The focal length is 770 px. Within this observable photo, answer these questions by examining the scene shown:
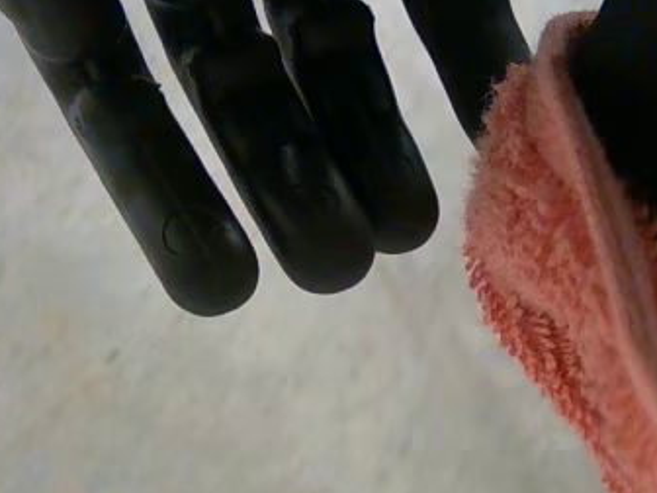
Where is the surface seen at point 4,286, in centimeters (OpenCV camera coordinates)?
(-30.4, 4.0, 76.2)

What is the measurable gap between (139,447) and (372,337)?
0.760ft

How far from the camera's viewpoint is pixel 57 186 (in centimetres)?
80.9

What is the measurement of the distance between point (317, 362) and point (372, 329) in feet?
0.203

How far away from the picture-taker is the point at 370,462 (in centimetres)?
68.1

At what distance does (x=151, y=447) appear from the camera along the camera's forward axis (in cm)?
69.0

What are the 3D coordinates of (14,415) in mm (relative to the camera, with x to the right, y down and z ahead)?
(-277, 152, 706)

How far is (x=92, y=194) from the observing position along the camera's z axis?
0.805m

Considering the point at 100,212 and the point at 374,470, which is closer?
the point at 374,470

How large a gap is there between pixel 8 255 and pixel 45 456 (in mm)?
205

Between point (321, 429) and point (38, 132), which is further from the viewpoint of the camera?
point (38, 132)

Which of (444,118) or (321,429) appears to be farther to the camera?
(444,118)

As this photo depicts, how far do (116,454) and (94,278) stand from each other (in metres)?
0.174

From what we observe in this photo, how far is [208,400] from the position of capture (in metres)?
0.708

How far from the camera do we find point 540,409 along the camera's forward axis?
2.291 feet

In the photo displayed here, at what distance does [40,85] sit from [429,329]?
491mm

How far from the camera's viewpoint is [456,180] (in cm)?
80.5

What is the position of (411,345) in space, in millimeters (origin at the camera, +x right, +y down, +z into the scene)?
(80, 95, 730)

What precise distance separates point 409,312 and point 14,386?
36.7 centimetres

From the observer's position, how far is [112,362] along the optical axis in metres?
0.726

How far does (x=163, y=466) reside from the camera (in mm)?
683
